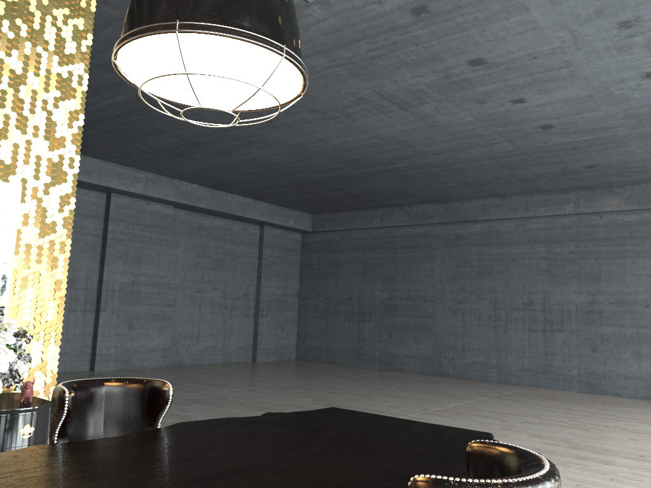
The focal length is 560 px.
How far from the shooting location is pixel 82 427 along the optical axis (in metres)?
2.35

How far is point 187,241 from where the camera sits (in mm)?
14044

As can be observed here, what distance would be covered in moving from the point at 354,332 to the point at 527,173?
22.2 ft

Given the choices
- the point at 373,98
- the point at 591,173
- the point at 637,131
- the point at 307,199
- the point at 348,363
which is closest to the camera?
the point at 373,98

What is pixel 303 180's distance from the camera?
12.6 meters

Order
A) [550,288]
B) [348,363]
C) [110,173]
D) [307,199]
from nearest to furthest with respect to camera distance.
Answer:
[110,173], [550,288], [307,199], [348,363]

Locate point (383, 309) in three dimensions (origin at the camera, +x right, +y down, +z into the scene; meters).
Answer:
(1.55, 1.90, 15.15)

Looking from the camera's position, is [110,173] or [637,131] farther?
[110,173]

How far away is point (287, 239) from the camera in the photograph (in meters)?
16.7

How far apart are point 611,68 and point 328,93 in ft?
11.2

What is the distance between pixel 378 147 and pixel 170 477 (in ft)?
28.2

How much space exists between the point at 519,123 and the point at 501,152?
1.48m

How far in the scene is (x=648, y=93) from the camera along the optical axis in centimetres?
706

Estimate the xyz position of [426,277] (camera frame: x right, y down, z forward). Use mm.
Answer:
(2588, 1020, 14477)

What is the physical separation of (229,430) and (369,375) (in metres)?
11.5

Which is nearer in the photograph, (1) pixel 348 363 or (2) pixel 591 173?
(2) pixel 591 173

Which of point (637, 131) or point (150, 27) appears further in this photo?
point (637, 131)

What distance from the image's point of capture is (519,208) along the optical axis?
13043mm

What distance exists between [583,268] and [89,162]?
417 inches

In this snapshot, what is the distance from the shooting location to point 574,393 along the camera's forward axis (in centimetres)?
1179

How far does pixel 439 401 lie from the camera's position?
969 centimetres

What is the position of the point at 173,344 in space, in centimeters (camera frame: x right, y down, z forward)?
(-365, 255, 1358)

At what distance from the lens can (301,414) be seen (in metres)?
2.81
